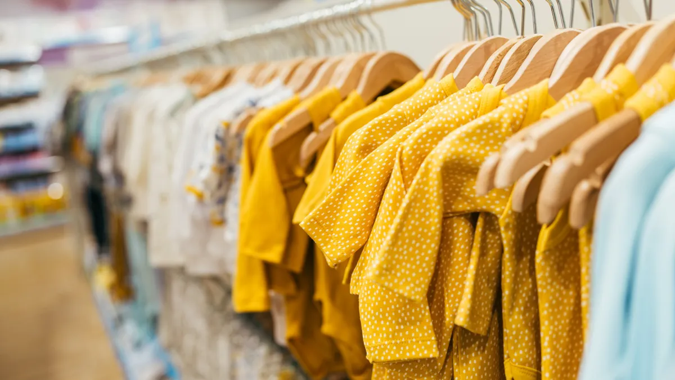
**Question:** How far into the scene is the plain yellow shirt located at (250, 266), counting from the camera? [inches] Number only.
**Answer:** 40.9

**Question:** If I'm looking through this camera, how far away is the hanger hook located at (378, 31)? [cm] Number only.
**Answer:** 122.8

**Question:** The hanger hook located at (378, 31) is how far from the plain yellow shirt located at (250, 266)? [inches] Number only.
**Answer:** 16.7

